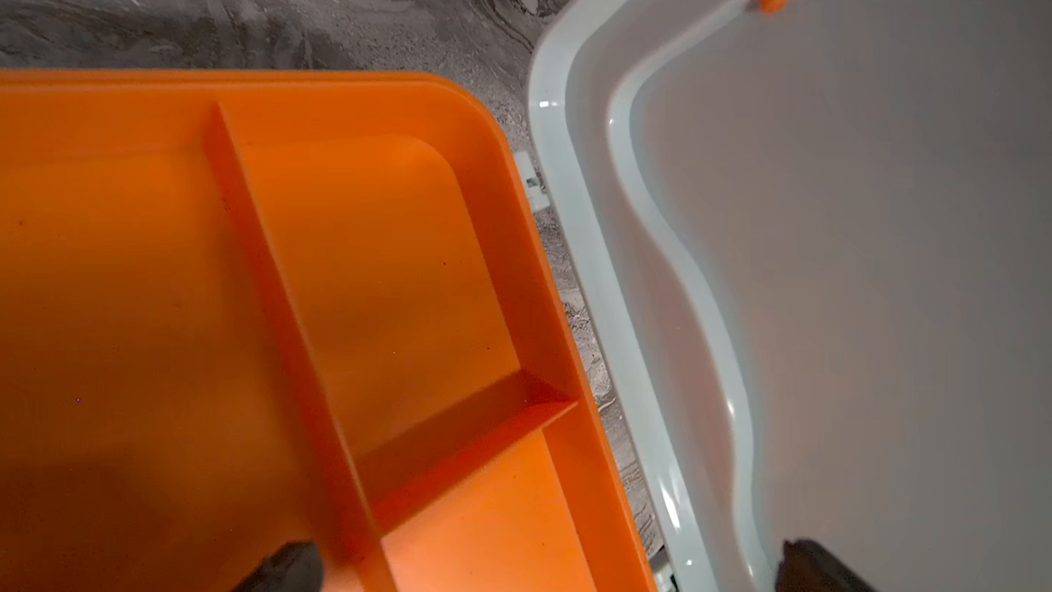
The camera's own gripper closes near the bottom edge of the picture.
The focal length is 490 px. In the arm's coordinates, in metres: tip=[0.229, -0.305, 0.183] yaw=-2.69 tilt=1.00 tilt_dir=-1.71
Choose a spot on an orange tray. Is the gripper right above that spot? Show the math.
Orange tray: at (219, 331)
Where the gripper would land: (307, 510)
Gap right in the image ≈ -0.055 m
Gap up in the image ≈ 0.049 m
Image right, in the arm's axes = (cos(yaw), sin(yaw)) = (cos(-2.69), sin(-2.69)) = (-0.900, -0.436)
Image up, in the arm's axes = (-sin(yaw), cos(yaw)) = (0.436, -0.900)
Move = gap right · image right + gap up · image up = -0.055 · (-0.900, -0.436) + 0.049 · (0.436, -0.900) = (0.071, -0.020) m
New position = tip + move = (0.229, -0.305) + (0.071, -0.020) = (0.300, -0.325) m
Distance to move = √(0.071² + (-0.020)²) = 0.074 m
Lined up (within 0.02 m)? 0.074 ≥ 0.02, so no
